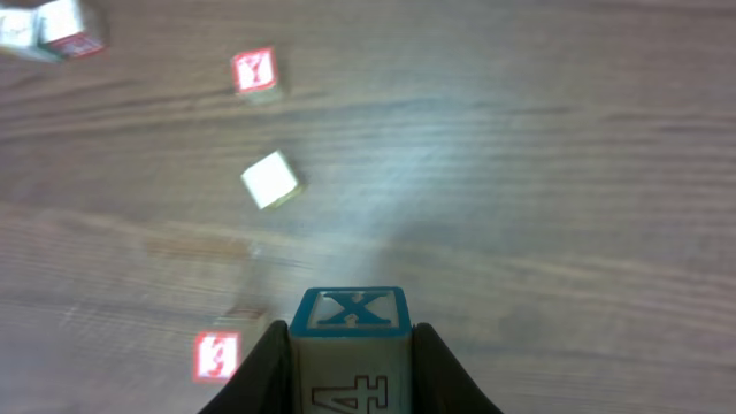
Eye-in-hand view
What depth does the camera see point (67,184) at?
32.3 centimetres

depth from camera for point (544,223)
29.2 centimetres

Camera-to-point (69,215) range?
32.1 centimetres

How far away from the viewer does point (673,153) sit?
28.6 centimetres

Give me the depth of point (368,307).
9.5 centimetres

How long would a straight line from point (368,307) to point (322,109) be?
24.0 centimetres

